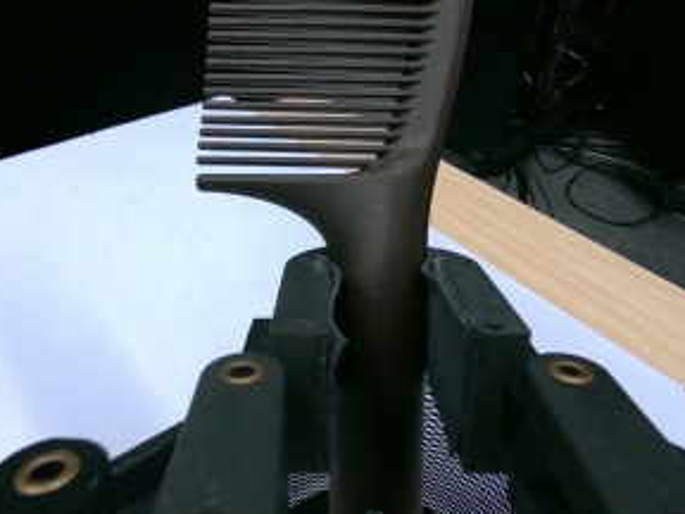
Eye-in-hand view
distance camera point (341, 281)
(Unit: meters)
0.097
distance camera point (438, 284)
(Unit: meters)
0.090
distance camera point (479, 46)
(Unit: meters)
1.433
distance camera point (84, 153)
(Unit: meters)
0.377
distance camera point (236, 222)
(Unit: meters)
0.325
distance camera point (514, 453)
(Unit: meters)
0.074
